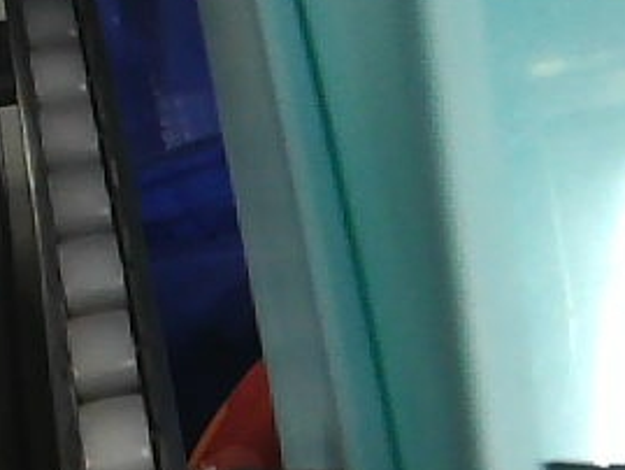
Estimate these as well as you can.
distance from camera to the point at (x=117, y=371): 42 centimeters
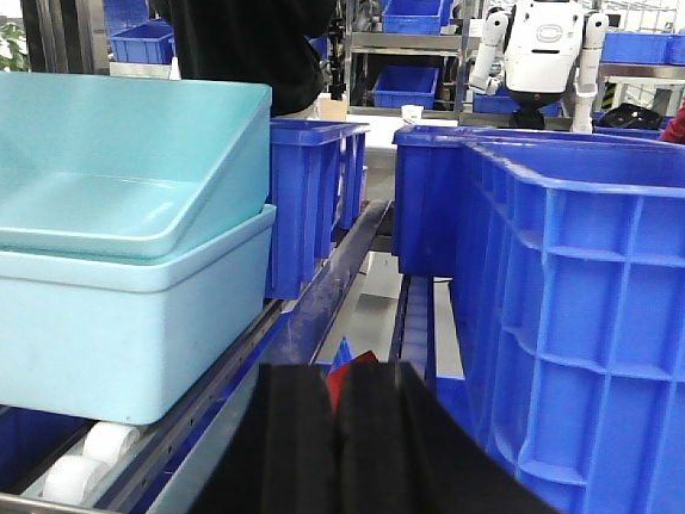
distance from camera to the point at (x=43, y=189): 54 centimeters
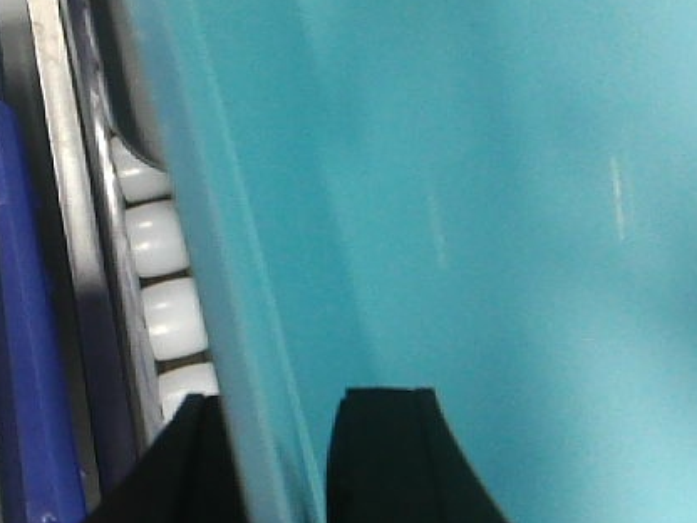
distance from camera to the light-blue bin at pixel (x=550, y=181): 20 centimeters
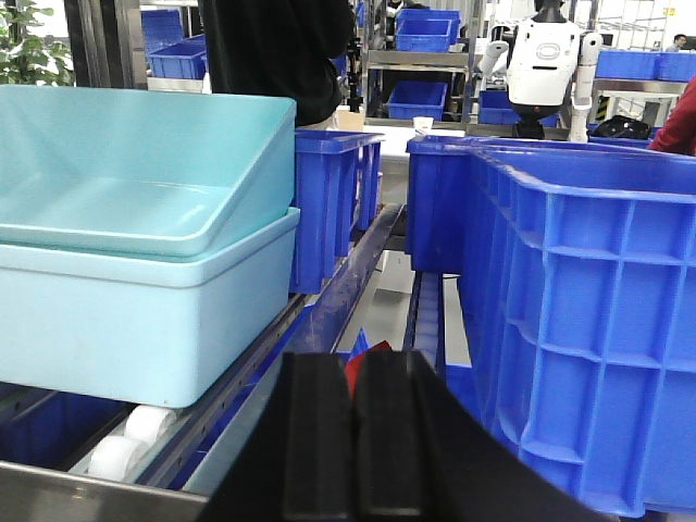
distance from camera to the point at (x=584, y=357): 26 centimeters
